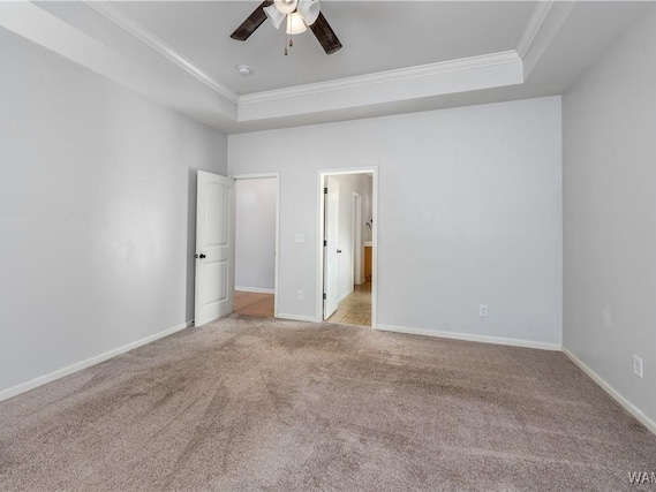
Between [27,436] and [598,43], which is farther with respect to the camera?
[598,43]

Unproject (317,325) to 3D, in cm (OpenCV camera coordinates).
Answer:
(-15, 102, 404)

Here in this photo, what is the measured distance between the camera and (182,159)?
3718 mm

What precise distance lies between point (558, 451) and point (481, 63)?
3.19 m

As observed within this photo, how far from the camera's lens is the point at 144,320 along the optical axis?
10.6 feet

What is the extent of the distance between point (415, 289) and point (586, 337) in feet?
5.08

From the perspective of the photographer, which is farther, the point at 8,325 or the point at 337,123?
the point at 337,123

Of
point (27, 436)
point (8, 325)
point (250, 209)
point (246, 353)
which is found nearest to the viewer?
point (27, 436)

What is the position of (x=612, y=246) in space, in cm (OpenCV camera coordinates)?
(210, 0, 243)

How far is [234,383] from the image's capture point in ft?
7.97

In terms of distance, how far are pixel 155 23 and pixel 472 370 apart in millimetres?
3943

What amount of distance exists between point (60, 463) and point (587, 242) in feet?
13.0

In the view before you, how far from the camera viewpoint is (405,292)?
381 centimetres

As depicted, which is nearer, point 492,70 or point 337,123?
point 492,70

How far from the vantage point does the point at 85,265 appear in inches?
103

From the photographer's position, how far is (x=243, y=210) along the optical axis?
666 cm

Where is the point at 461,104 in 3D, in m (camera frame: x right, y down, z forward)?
(1.45, -1.55, 3.50)

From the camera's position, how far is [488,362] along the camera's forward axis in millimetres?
2986

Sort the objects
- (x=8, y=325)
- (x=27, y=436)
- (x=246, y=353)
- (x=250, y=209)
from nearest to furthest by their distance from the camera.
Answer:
(x=27, y=436) → (x=8, y=325) → (x=246, y=353) → (x=250, y=209)

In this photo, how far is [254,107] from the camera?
12.8 feet

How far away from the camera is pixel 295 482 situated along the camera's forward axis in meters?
1.48

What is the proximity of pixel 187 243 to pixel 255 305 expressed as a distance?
5.68 ft

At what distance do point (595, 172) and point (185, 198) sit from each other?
4.09 metres
